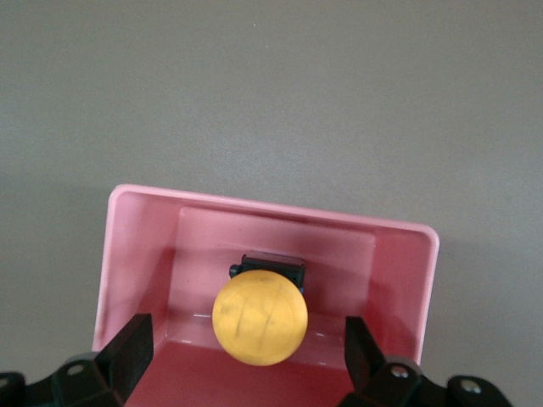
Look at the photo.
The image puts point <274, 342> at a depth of 0.129 m.
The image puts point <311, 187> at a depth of 0.208 m.
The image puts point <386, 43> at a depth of 0.204 m.
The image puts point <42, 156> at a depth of 0.219 m.
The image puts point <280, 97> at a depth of 0.209 m.
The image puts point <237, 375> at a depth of 0.192 m.
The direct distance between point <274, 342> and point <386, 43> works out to 0.187 m.
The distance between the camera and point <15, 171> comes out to 0.220 m.
